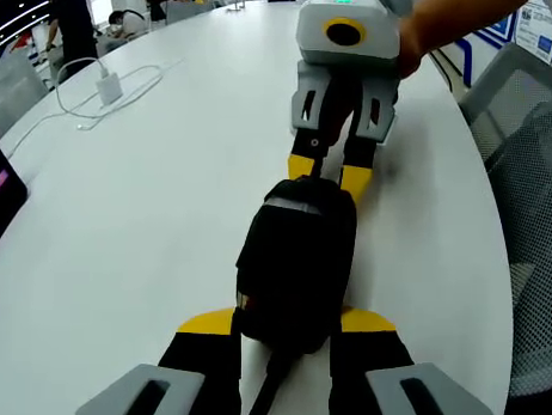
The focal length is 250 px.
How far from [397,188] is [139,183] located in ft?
0.850

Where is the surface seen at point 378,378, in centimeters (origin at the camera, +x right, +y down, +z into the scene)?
(2.9, 5.2, 5.8)

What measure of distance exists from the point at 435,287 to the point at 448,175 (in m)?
0.135

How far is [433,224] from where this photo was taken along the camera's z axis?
0.617 ft

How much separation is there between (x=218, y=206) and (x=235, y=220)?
0.076 ft

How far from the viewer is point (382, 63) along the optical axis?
0.492ft

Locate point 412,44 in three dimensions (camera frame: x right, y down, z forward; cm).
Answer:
(12.7, -15.2, 17.5)

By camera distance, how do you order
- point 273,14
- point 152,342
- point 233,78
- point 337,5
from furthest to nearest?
point 273,14 > point 233,78 > point 152,342 > point 337,5

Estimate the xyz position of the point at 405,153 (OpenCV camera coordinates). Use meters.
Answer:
(0.142, -0.058, 0.246)

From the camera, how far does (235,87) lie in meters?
0.360

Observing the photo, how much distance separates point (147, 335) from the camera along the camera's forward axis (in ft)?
0.475

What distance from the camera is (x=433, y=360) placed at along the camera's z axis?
4.76 inches

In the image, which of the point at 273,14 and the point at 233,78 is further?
the point at 273,14

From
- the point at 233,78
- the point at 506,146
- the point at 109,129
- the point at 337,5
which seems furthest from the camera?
the point at 233,78

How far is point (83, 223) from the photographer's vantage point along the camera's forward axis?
0.208 m

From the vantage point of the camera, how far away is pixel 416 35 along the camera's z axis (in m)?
0.179

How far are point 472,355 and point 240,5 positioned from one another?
5.864ft

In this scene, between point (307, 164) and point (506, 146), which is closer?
point (307, 164)

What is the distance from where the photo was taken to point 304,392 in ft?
0.395

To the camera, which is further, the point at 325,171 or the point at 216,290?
the point at 325,171

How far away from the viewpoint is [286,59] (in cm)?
43.6

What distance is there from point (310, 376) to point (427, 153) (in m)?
0.252

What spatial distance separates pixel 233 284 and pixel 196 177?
0.383ft
